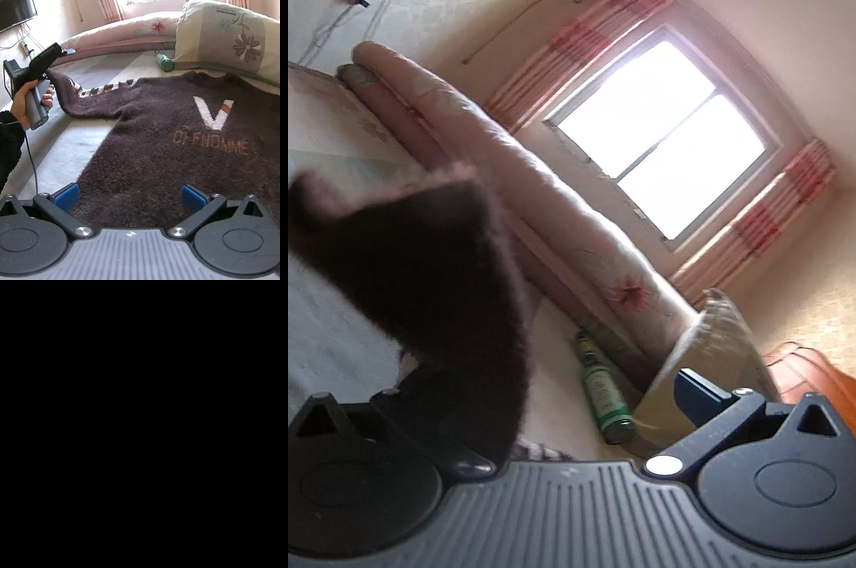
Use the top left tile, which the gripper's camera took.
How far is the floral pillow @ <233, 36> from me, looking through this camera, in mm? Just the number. 397
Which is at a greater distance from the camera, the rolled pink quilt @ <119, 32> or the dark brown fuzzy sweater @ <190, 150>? rolled pink quilt
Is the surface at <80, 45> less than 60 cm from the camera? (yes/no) no
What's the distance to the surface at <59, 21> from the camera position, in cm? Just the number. 157.6
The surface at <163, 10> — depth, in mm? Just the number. 1776
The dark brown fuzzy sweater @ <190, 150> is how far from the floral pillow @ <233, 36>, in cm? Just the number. 45.9
